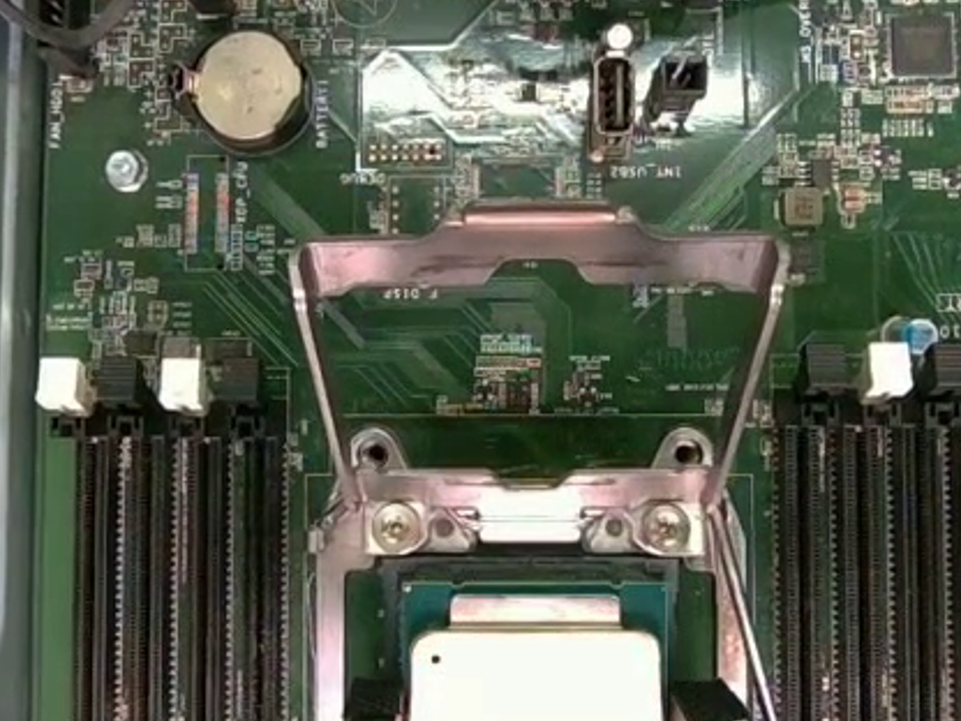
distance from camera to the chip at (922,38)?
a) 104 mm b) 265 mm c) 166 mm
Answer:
c) 166 mm
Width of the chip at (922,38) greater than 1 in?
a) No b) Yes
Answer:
a) No
